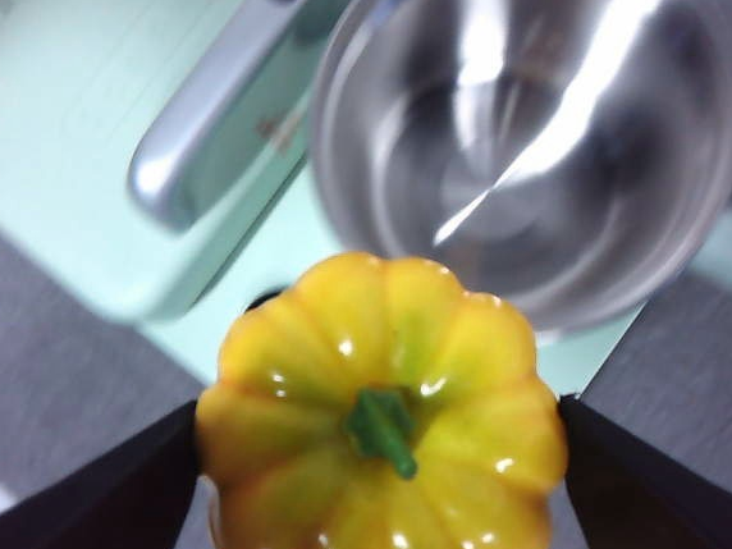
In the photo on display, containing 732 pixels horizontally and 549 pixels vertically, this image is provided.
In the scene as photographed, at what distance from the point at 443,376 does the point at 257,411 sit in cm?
3.3

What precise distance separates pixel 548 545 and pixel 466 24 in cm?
22.1

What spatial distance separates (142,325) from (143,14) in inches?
6.22

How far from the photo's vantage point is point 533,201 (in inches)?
11.30

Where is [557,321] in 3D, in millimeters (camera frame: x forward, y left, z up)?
(205, -69, -17)

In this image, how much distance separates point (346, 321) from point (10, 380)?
0.353 metres

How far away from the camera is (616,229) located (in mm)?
245

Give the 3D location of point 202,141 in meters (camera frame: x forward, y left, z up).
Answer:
(0.245, 0.068, 0.056)

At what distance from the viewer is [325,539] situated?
91 mm

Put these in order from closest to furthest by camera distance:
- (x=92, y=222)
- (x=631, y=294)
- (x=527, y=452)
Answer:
(x=527, y=452) → (x=631, y=294) → (x=92, y=222)

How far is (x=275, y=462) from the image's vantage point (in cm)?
9.6

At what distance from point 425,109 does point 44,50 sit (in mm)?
196

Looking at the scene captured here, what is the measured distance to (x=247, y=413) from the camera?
0.326ft

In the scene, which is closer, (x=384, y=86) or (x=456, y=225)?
(x=384, y=86)

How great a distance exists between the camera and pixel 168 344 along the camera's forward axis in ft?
1.010

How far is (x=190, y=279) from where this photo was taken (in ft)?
0.938

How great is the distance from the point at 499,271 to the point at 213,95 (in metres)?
0.151

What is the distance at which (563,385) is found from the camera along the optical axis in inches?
11.03

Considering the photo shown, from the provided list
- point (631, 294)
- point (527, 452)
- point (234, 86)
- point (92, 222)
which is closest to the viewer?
point (527, 452)

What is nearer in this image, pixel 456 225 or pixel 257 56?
pixel 257 56

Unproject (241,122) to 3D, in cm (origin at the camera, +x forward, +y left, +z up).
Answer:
(27.8, 5.9, 7.3)

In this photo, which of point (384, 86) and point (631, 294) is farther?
point (384, 86)

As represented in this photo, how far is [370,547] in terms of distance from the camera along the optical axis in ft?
0.295
